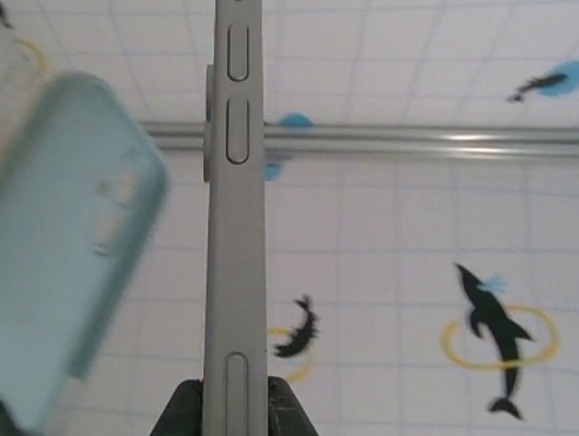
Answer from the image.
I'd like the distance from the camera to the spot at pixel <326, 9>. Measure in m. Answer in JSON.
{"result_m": 0.594}

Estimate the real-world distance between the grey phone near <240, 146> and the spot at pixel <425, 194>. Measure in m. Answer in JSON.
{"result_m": 0.739}

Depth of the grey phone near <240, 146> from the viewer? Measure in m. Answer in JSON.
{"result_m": 0.090}

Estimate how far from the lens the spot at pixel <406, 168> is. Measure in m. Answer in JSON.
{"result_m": 0.817}

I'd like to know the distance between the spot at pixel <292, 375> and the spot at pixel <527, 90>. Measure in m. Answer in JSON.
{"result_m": 0.441}

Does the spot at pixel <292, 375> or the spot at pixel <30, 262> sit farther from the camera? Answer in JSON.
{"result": "spot at pixel <292, 375>"}

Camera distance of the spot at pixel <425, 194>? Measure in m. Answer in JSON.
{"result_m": 0.805}

